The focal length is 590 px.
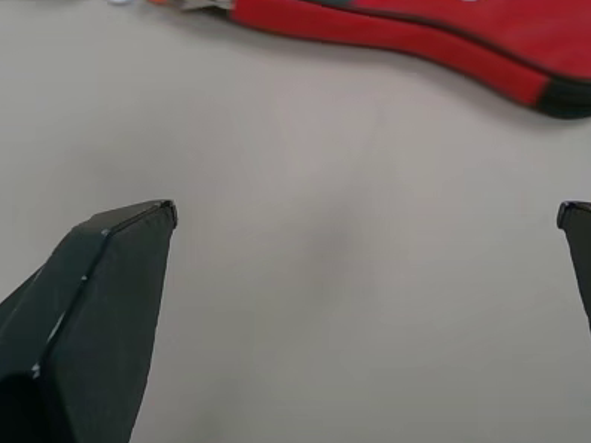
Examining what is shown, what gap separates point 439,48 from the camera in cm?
24.6

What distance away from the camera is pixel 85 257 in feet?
0.24

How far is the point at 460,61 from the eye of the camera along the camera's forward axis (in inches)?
9.67

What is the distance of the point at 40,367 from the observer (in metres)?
0.06

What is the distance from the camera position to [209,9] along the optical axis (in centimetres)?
26.1

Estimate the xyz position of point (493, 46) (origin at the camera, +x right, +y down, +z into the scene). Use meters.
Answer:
(0.083, -0.074, 0.240)

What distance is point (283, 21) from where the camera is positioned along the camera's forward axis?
0.819 ft

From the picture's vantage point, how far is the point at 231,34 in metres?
0.26

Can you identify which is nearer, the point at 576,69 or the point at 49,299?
the point at 49,299

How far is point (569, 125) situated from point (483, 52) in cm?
4.7

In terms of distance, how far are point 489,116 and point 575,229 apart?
0.496 ft

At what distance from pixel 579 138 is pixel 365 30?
0.10 metres

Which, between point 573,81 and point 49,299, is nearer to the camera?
point 49,299

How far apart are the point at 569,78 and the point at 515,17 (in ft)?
0.12

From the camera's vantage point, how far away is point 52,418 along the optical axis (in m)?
0.06

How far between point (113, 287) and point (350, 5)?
0.21m

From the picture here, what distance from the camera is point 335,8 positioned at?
9.65 inches

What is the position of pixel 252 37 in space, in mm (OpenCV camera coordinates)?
(-19, -81, 256)

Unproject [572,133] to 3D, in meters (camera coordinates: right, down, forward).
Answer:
(0.114, -0.036, 0.235)
